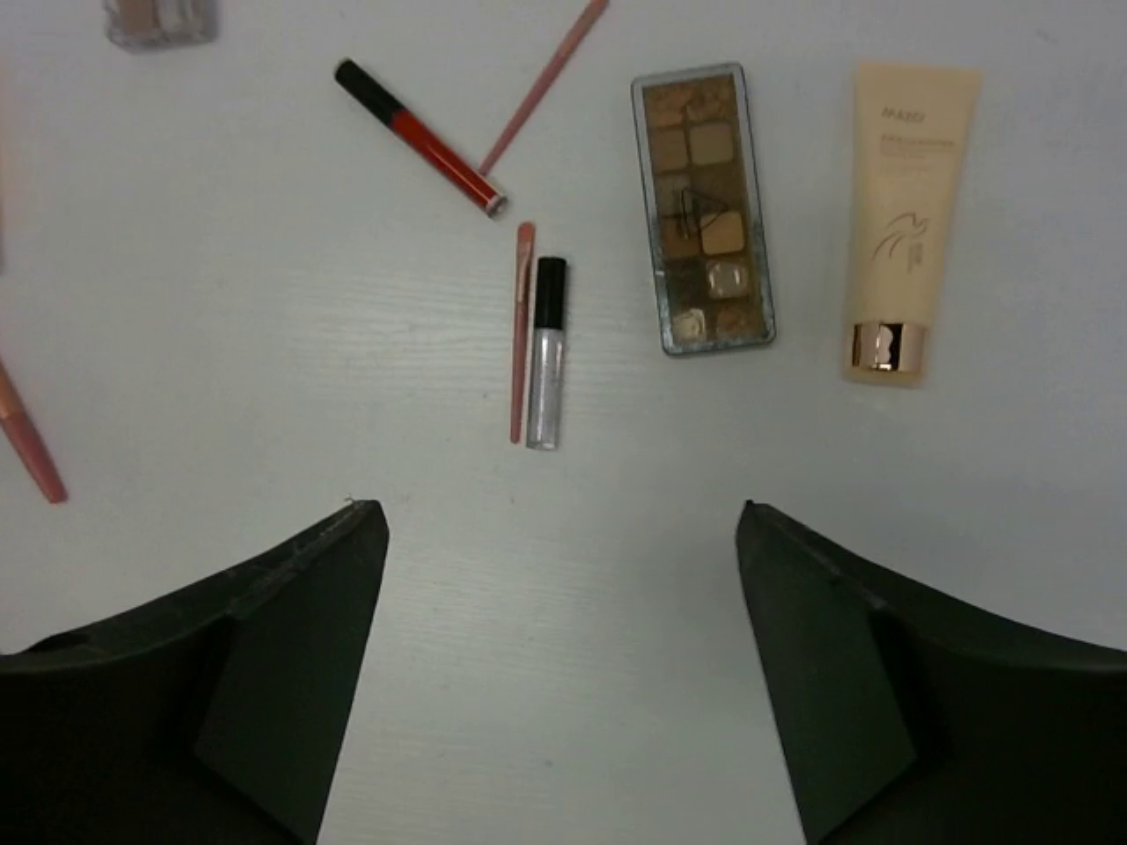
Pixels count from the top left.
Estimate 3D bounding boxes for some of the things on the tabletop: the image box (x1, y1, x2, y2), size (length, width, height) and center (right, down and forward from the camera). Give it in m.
- beige cosmetic tube: [847, 63, 981, 386]; [0.145, 0.052, 0.030]; [0.143, -0.090, 0.301] m

